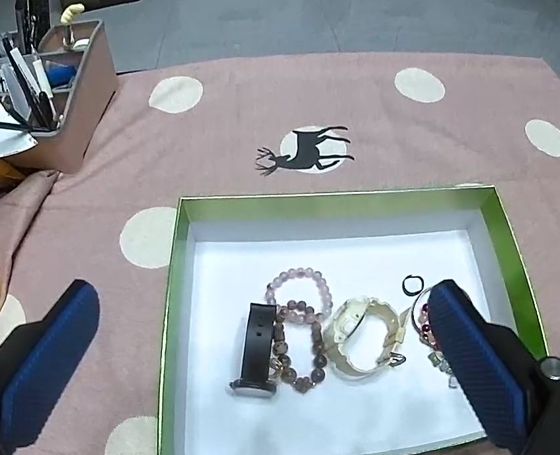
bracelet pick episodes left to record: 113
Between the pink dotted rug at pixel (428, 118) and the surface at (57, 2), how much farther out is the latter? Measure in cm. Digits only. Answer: 100.4
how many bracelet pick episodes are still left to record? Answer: 113 episodes
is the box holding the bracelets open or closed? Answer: open
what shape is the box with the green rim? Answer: It's rectangular.
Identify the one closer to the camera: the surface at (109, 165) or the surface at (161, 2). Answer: surface at (109, 165)
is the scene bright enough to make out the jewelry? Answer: Yes, it's bright enough to see the jewelry clearly.
